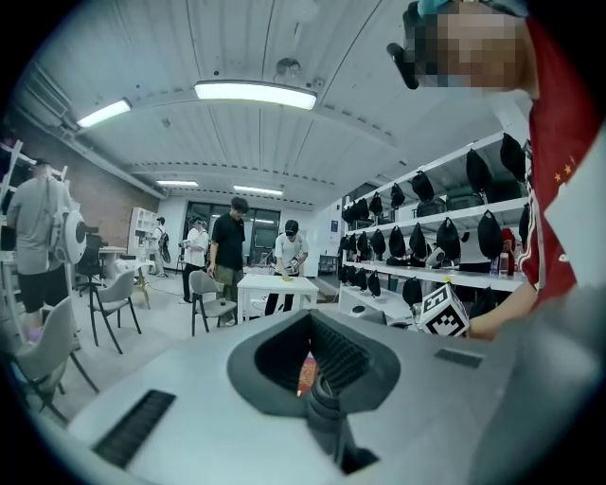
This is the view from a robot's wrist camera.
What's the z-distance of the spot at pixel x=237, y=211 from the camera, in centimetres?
166.7 centimetres.
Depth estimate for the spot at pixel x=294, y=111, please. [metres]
1.304 metres.
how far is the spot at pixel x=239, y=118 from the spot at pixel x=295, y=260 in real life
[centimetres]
222.5 centimetres.
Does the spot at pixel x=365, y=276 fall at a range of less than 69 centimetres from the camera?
No.
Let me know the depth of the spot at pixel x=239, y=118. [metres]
1.559 metres.
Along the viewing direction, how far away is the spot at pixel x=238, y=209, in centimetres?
165.7 centimetres.
